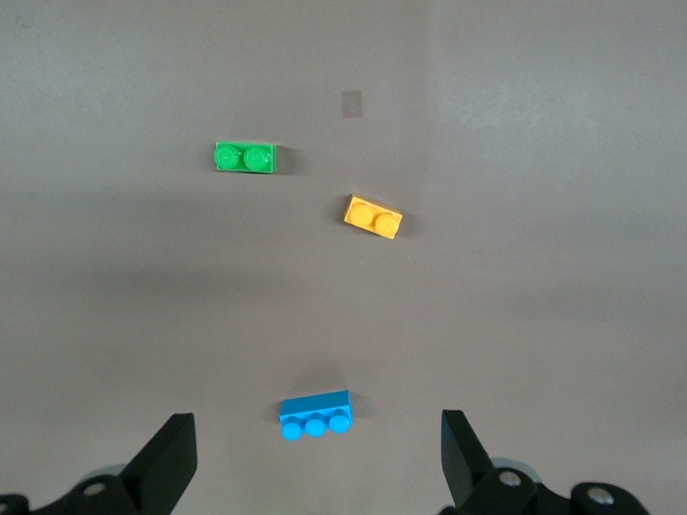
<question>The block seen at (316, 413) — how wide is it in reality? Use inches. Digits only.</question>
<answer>2.1</answer>
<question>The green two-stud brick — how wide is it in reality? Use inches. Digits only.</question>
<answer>1.2</answer>
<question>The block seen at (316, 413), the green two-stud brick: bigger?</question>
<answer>block</answer>
